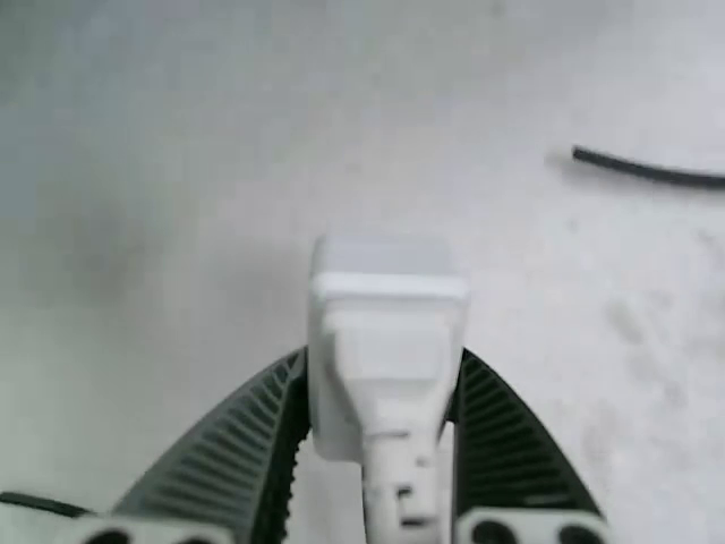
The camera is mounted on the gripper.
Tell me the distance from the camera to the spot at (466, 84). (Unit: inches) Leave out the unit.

6.5

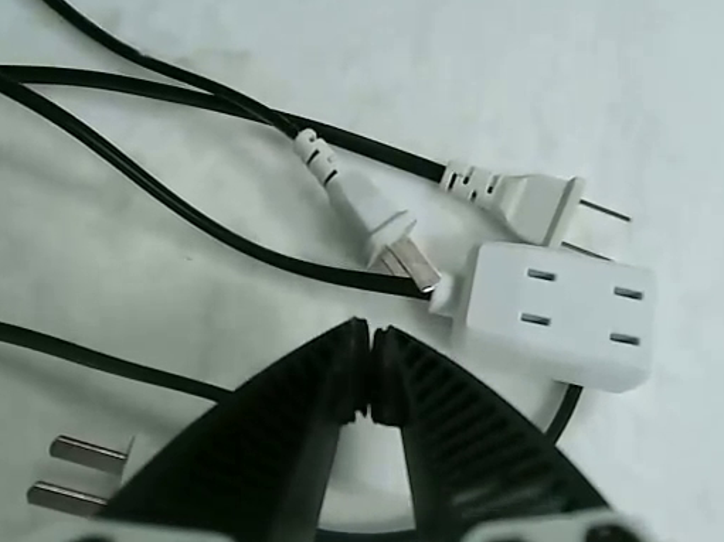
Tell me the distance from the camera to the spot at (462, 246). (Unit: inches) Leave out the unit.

7.3

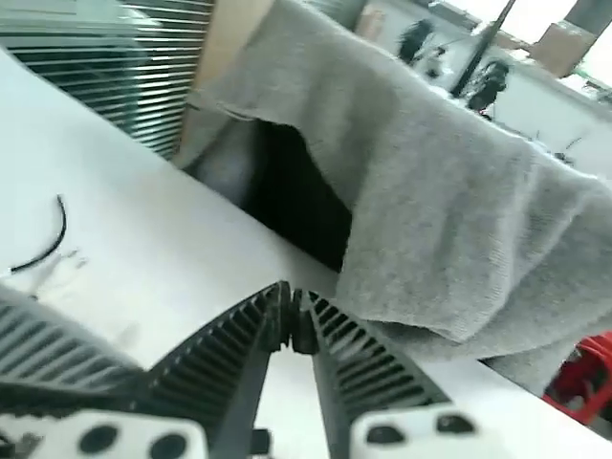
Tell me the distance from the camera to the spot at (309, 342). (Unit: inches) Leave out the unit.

4.7

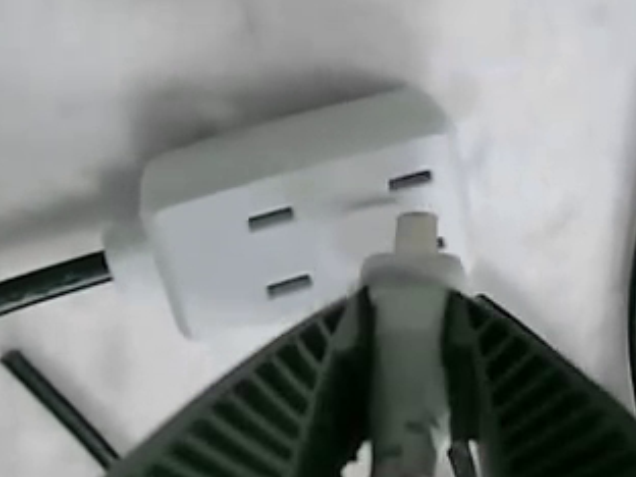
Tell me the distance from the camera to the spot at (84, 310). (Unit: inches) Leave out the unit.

6.7

